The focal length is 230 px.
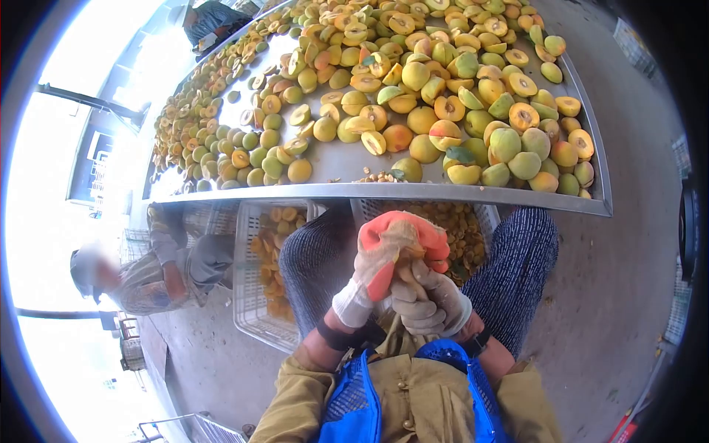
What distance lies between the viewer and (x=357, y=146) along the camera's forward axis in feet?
1.517

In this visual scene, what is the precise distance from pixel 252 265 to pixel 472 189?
83.4cm

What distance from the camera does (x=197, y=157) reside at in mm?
714

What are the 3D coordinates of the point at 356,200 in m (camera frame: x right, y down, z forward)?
(0.011, -0.076, 0.600)

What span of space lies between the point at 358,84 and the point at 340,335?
472 mm

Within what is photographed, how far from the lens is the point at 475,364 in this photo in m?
0.224

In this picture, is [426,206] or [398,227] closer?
[398,227]

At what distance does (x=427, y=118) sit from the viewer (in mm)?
375

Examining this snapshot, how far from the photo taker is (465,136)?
1.233ft

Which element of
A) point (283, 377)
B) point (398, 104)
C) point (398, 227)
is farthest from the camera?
point (398, 104)

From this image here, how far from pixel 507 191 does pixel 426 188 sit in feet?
0.440

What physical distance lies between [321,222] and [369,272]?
258 mm

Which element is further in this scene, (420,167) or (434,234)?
(420,167)

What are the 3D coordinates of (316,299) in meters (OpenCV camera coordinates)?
(-0.071, 0.137, 0.427)

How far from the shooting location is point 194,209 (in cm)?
110.3

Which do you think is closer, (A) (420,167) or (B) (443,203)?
(A) (420,167)

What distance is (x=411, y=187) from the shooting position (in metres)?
0.354

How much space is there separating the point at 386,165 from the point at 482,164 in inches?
7.38

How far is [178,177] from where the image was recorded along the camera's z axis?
0.872m

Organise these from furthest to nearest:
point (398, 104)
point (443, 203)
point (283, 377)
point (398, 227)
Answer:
point (443, 203) > point (398, 104) > point (283, 377) > point (398, 227)

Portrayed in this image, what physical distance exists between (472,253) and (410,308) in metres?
0.504

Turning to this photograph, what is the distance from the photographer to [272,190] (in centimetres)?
52.0

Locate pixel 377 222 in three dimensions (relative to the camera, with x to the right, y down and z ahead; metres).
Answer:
(0.032, -0.008, 0.281)
